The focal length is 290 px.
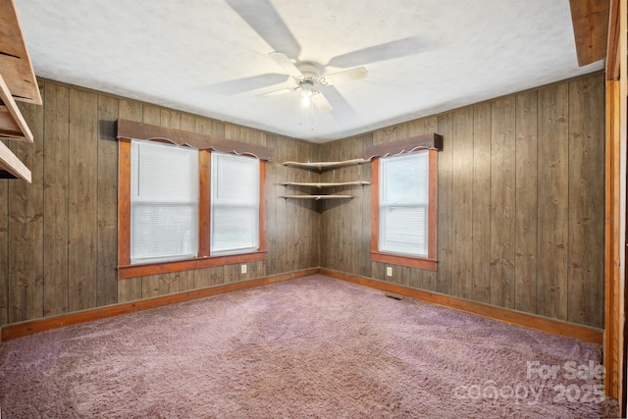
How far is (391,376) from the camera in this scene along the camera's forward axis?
2.08 meters

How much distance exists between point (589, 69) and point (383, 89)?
1.77 meters

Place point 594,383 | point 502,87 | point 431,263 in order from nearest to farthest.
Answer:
point 594,383, point 502,87, point 431,263

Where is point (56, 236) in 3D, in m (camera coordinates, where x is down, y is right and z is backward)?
(0.27, -2.56, -2.89)

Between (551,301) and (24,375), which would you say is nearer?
(24,375)

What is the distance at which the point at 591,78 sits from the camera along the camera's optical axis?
264cm

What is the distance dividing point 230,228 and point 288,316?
162 centimetres

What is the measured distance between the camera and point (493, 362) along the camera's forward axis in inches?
89.0

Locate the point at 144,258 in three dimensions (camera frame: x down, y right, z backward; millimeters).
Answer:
(576, -1989, -3418)

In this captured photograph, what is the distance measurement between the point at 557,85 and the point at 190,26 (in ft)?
10.8

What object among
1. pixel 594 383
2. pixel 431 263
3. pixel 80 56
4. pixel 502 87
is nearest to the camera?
pixel 594 383

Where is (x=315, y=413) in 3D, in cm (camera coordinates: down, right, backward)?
(120, 1, -171)

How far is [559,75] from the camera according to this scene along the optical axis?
2.67 meters

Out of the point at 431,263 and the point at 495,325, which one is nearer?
the point at 495,325

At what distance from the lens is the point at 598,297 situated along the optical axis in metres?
2.58

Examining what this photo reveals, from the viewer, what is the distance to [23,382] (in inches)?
77.7

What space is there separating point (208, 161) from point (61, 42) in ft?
6.15

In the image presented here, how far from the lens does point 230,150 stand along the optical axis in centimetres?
409

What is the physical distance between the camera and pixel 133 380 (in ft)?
6.61

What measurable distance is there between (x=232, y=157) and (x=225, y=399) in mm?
3143

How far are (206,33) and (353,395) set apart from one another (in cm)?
268

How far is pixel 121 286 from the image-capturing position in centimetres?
325

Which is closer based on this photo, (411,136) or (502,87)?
(502,87)
